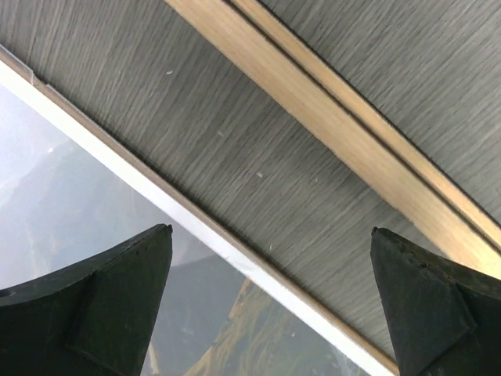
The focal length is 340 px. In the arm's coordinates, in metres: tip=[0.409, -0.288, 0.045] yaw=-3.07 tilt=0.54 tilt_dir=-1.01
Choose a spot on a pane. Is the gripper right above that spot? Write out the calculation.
Pane: at (42, 207)
Spot straight below the gripper: (283, 208)
Error right in the picture: about -0.157 m
Error up in the picture: about -0.019 m
Picture right, in the arm's axes = (cos(yaw), sin(yaw)) = (cos(-3.07), sin(-3.07)) = (-0.997, -0.072)
Picture up, in the arm's axes = (-sin(yaw), cos(yaw)) = (0.072, -0.997)
Move = error right * picture right + error up * picture up = -0.157 * (-0.997, -0.072) + (-0.019) * (0.072, -0.997) = (0.155, 0.030) m
Target = tip + move = (0.409, -0.288) + (0.155, 0.030) = (0.564, -0.258) m
Distance to move = sqrt(0.155^2 + 0.030^2) = 0.158 m
Lined up (within 0.02 m)? 0.158 >= 0.02, so no
